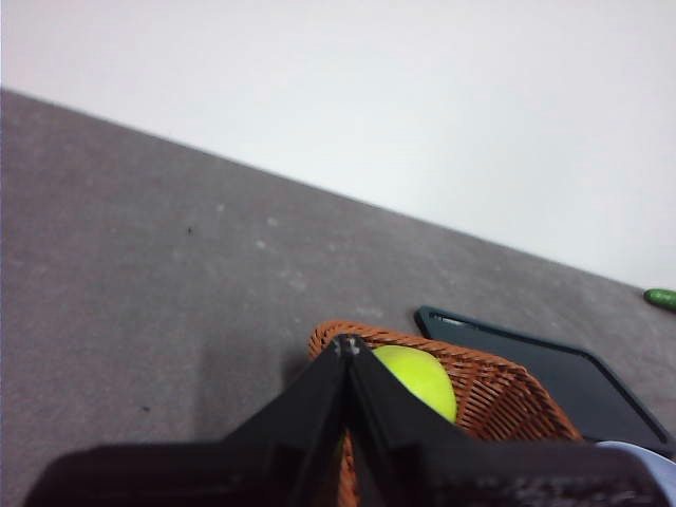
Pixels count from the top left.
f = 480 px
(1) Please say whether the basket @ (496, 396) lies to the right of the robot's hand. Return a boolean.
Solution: true
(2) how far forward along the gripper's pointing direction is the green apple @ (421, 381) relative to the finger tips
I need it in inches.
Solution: Around 5.0 inches to go.
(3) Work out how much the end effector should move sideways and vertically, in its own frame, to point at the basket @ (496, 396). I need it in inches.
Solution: It's 4.7 inches to the right and 6.7 inches down in the gripper's frame.
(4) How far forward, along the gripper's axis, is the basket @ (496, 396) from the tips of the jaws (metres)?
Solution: Approx. 0.205 metres.
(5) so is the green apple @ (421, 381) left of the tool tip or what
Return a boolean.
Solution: false
